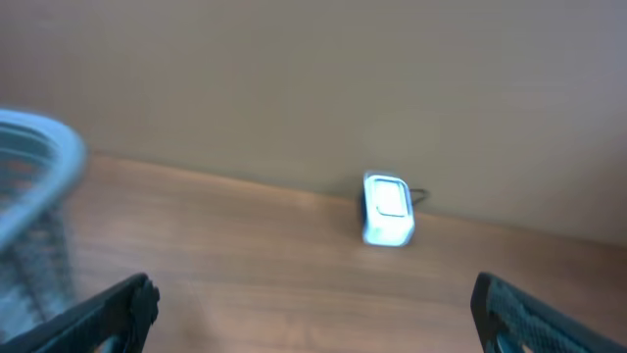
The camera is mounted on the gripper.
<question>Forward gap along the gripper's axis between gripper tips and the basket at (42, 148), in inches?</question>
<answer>6.7 in in the pointing direction.</answer>
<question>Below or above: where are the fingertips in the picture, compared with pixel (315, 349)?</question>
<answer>In the picture, the fingertips are above pixel (315, 349).</answer>
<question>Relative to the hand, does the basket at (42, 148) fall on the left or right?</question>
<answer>Left, as far as I can tell.</answer>
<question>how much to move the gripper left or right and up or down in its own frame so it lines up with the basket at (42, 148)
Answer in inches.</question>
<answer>It's 8.8 in to the left and 0.8 in down in the gripper's frame.</answer>
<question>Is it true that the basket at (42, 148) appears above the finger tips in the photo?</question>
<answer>Yes.</answer>
